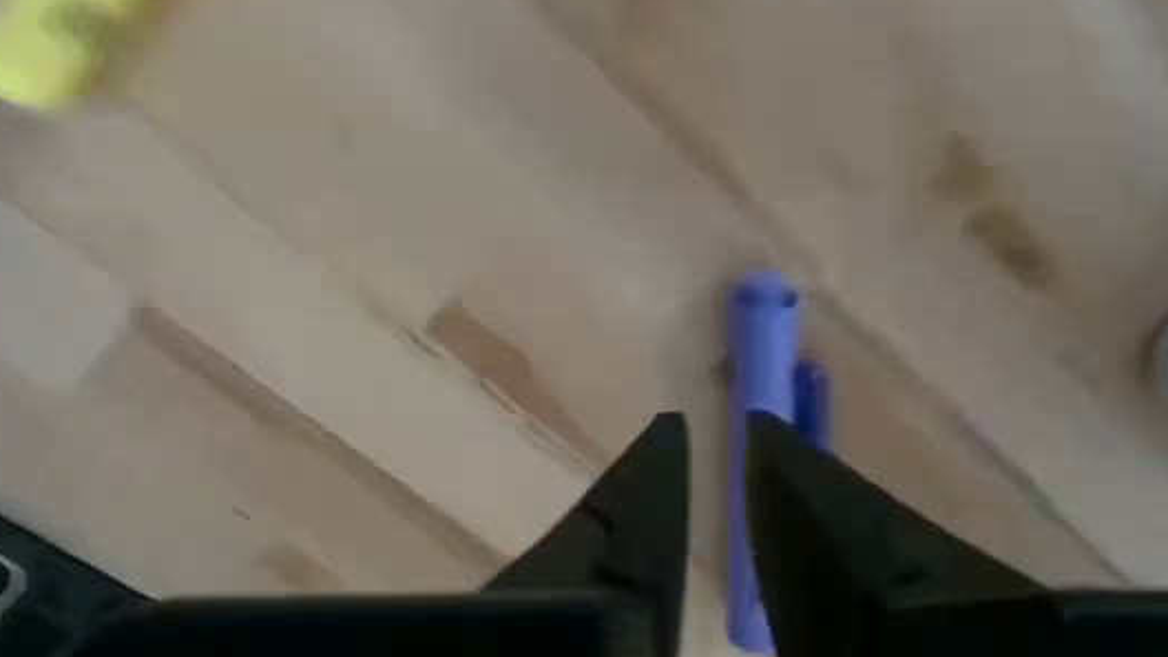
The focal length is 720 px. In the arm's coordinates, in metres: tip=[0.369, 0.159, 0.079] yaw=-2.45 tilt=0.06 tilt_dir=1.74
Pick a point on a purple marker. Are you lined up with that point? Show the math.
Purple marker: pixel (764, 315)
Going straight down, the gripper lands at: (704, 257)
Error right in the image ≈ 0.014 m
Error up in the image ≈ -0.010 m
Image right, in the arm's axes = (cos(yaw), sin(yaw)) = (cos(-2.45), sin(-2.45)) = (-0.770, -0.638)
Image up, in the arm's axes = (-sin(yaw), cos(yaw)) = (0.638, -0.770)
Move = error right × image right + error up × image up = 0.014 × (-0.770, -0.638) + (-0.010) × (0.638, -0.770) = (-0.017, -0.001) m
Goal = tip + move = (0.369, 0.159) + (-0.017, -0.001) = (0.352, 0.158) m
Length of the move = √((-0.017)² + (-0.001)²) = 0.017 m
Lined up (within 0.02 m)? 0.017 < 0.02, so yes
